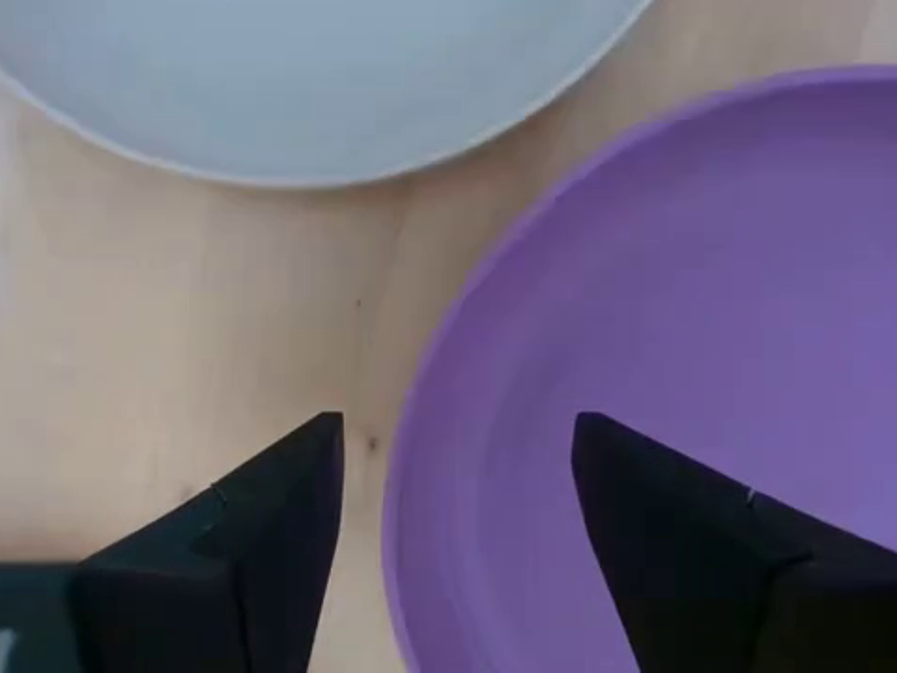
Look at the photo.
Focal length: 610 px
**How far does the hand need to go straight ahead to be even with the purple plate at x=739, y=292?**
39 mm

**Based on the hand-eye camera, up or down to aim at the purple plate?**
Up

**Relative to my gripper, is the purple plate on the left or the right?**
Right

